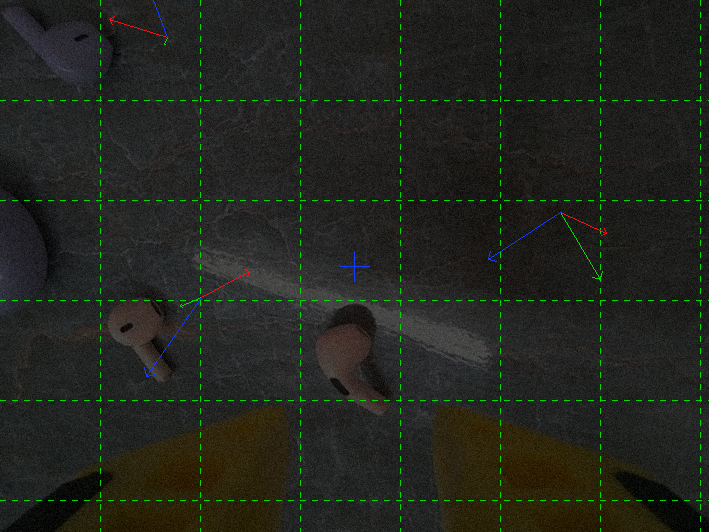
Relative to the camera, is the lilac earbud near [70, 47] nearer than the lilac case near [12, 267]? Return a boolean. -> true
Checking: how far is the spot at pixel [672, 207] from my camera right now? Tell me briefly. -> It's 10.0 cm away.
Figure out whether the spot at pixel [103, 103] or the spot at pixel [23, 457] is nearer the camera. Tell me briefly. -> The spot at pixel [103, 103], by the look of it.
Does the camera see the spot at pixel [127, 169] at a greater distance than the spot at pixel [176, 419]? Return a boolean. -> false
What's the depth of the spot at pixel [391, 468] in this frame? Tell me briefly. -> Depth: 14.8 cm.
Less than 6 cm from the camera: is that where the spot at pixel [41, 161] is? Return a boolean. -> false
